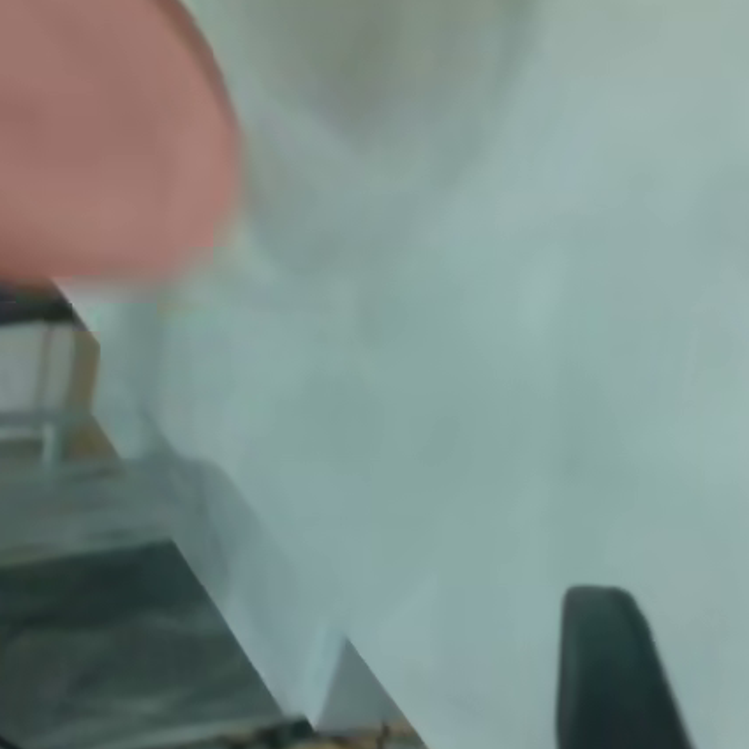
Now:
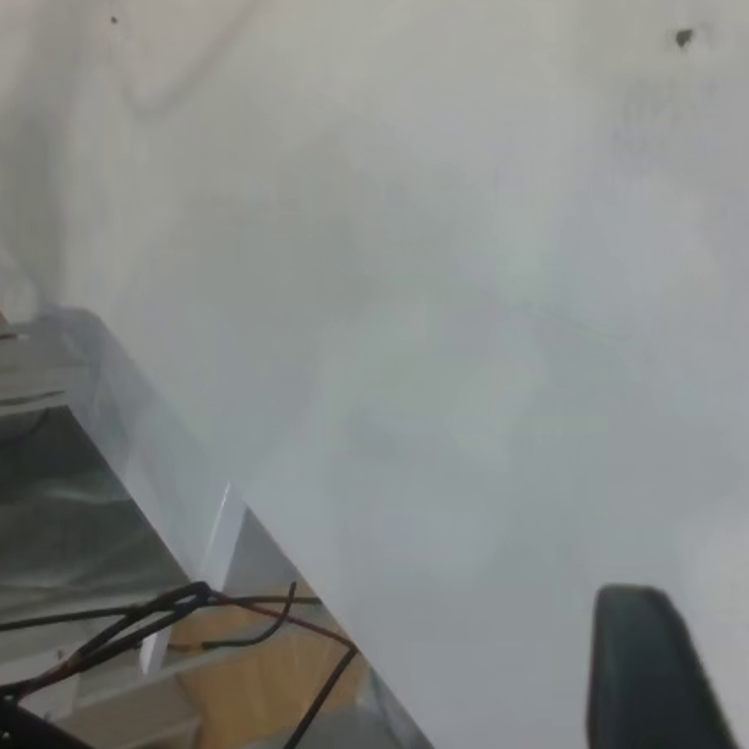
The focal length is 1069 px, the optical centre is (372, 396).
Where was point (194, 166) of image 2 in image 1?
[316, 330]
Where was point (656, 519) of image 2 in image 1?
out of view
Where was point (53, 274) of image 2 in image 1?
[177, 422]
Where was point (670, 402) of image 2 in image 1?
out of view
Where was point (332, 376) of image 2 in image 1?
[445, 532]
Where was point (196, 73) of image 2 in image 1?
[321, 247]
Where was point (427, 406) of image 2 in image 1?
[540, 567]
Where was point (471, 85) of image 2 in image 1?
[583, 270]
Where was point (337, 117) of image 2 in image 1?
[454, 292]
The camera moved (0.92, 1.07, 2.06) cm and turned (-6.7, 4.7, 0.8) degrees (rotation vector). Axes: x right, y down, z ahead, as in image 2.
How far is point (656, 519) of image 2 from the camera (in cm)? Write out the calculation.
Same point in image 1: out of view, so can't triangulate
Depth by eye ≈ 28.1 cm
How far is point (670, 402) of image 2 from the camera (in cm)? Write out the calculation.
Same point in image 1: out of view, so can't triangulate
Depth by eye ≈ 27.2 cm
